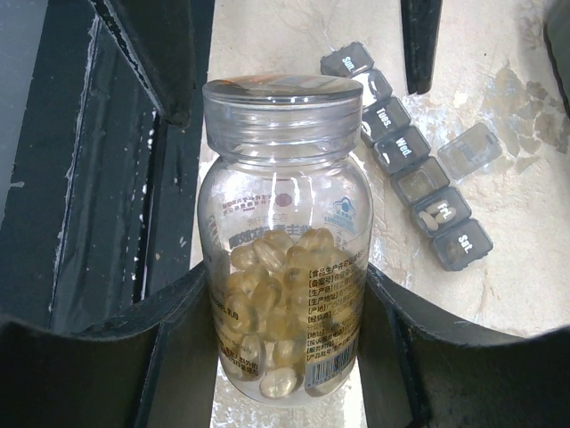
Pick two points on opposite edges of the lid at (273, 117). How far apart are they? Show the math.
Actual span: about 3.7 cm
Edge pixels: (205, 117), (360, 117)
Span in pixels = 360 - 205 = 155 px
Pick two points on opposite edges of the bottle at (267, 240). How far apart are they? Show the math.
Actual span: about 4.8 cm
Edge pixels: (201, 240), (369, 240)
Span in pixels = 369 - 201 = 168 px
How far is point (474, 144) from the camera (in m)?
0.252
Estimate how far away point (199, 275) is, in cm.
11.5
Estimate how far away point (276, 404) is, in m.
0.113
